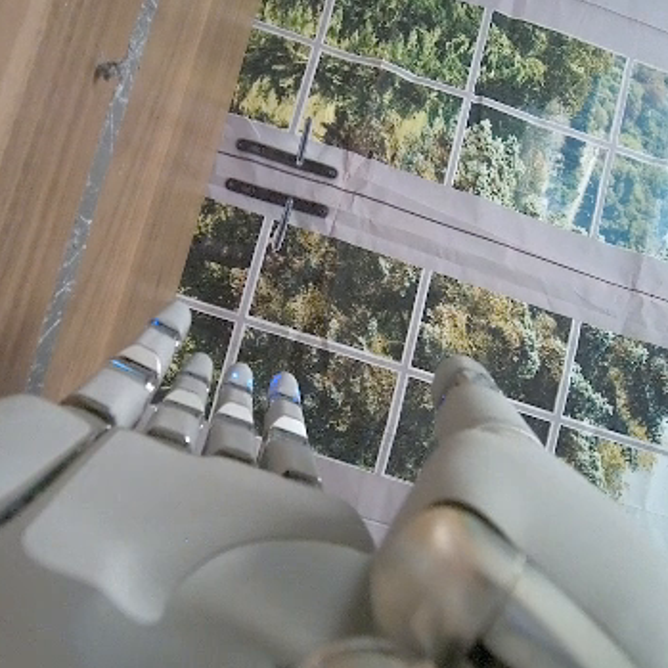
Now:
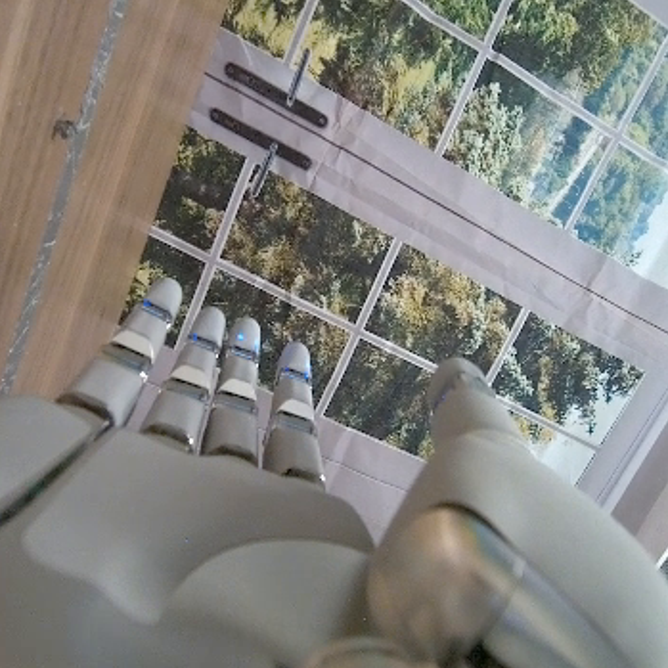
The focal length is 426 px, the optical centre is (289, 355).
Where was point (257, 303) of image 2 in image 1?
[293, 356]
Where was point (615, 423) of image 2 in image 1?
out of view
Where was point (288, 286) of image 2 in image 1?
[323, 332]
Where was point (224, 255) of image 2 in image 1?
[253, 311]
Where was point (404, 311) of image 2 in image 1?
[450, 340]
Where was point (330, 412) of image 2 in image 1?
[392, 468]
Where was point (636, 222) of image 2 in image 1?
[659, 218]
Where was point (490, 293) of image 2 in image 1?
[535, 309]
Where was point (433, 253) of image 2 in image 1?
[465, 278]
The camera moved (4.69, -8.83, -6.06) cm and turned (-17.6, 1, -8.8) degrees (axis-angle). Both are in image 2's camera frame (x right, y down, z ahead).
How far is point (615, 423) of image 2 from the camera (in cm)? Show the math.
Match in image 1: out of view, so can't triangulate
Depth by eye ≈ 60.8 cm
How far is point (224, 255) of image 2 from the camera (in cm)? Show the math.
Match in image 1: (253, 311)
Lens distortion: small, but non-square pixels can throw off triangulation
Depth by eye ≈ 51.5 cm
